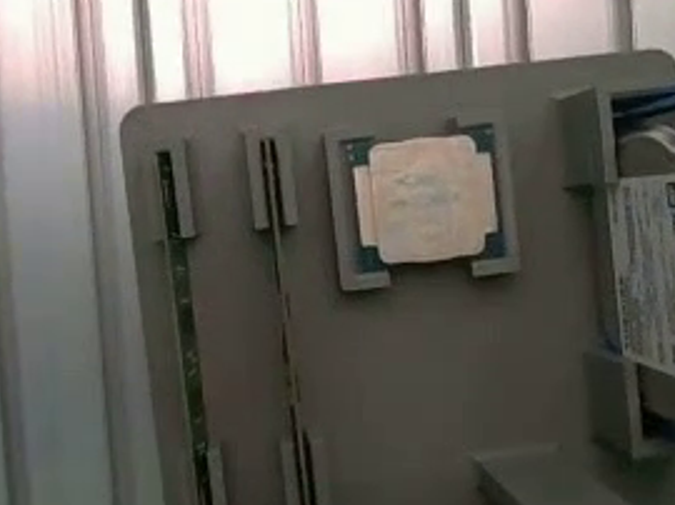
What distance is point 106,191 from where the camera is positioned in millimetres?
361

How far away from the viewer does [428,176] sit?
0.349 metres

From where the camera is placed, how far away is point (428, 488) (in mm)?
364

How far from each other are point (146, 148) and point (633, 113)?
0.547 ft

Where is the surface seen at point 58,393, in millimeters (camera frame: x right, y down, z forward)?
(-104, 53, 360)

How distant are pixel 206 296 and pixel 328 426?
6.5 cm

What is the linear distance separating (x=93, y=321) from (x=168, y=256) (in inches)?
1.99

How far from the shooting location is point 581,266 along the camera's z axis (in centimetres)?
36.8

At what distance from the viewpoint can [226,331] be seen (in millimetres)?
356

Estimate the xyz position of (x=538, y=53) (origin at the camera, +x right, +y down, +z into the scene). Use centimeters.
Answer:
(7.4, -7.4, 37.2)

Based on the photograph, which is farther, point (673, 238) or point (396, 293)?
point (396, 293)

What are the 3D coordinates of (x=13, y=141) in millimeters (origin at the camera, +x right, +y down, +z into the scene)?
(-119, -41, 355)

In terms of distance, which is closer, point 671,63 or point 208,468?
point 208,468

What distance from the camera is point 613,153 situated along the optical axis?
0.332 m

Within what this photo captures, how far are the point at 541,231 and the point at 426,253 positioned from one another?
0.153 ft

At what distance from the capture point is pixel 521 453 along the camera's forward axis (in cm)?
36.8

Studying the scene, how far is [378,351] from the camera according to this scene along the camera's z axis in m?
0.361

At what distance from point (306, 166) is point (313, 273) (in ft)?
0.128

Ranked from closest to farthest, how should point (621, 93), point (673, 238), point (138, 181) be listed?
1. point (673, 238)
2. point (621, 93)
3. point (138, 181)

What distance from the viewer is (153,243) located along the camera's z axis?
1.165 ft

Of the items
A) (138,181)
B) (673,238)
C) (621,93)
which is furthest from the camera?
(138,181)

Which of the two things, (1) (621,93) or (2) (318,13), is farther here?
(2) (318,13)

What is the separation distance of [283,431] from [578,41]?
0.181m
